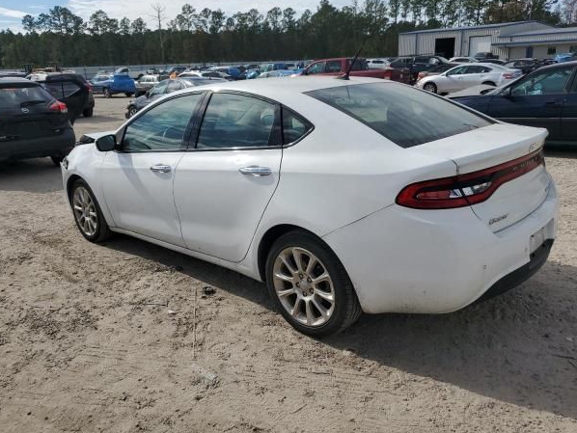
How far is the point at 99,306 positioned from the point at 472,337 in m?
2.65

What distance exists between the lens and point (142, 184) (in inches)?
169

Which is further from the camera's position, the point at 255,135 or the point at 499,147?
the point at 255,135

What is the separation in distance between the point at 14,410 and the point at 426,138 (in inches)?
108

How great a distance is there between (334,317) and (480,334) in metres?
0.97

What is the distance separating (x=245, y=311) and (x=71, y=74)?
16.7 meters

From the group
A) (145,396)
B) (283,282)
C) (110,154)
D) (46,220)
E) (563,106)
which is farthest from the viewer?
(563,106)

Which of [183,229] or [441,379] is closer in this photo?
[441,379]

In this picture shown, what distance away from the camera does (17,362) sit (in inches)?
128

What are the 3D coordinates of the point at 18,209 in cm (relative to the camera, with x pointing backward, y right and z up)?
(-688, -354, 9)

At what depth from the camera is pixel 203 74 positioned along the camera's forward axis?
31150 millimetres

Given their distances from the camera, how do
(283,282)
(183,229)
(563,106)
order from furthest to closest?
(563,106) → (183,229) → (283,282)

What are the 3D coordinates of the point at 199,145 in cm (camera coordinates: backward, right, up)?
(-386, -66, 52)

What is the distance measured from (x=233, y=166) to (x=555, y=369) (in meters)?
2.27

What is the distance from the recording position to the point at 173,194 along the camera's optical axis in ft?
13.1

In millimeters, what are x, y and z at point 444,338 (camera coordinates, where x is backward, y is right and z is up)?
(-3304, 976, -762)

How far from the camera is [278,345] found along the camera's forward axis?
10.9 feet

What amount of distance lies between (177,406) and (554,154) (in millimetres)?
8145

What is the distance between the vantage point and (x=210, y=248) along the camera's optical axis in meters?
3.82

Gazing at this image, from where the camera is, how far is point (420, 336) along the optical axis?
3348 millimetres

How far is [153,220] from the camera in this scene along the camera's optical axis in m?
4.30

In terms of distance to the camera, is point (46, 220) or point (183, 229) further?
point (46, 220)

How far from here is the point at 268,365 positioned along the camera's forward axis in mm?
3112
